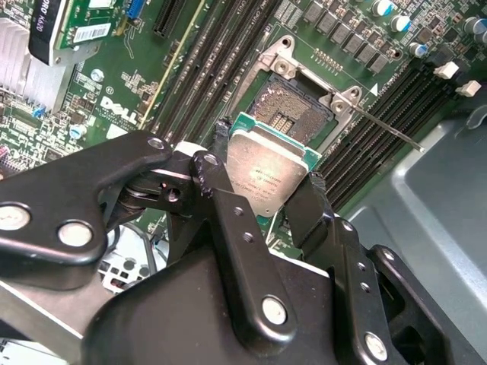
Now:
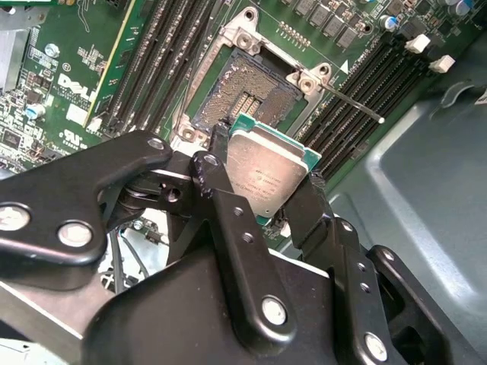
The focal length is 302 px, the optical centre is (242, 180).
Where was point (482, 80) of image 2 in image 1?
out of view
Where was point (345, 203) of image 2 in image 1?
[371, 215]
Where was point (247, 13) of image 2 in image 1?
[284, 40]
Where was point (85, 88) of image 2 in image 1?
[126, 109]
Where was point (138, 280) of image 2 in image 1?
hidden
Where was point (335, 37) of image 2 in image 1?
[366, 63]
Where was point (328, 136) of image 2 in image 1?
[356, 154]
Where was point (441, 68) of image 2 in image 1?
[468, 92]
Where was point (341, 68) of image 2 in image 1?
[371, 90]
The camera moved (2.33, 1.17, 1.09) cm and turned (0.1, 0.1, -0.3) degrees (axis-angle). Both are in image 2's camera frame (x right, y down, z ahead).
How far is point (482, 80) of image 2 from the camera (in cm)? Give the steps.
Same point in image 1: out of view, so can't triangulate
Depth ≈ 16.1 cm
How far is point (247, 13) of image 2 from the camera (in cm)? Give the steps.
Same point in image 1: (284, 40)
Lens distortion: small
Without the rotation = (284, 40) rotated by (-0.1, -0.1, 0.3) degrees = (284, 41)
Disparity in x = 284 - 247 = 37 px
Pixels from centre = 284 - 242 = 42 px
Depth = (focal length * move right - pixels from centre * move ahead) / disparity = (302 * 2.33 - 42 * 1.09) / 37 = (703.66 - 45.78) / 37 = 657.88 / 37 = 17.8 cm
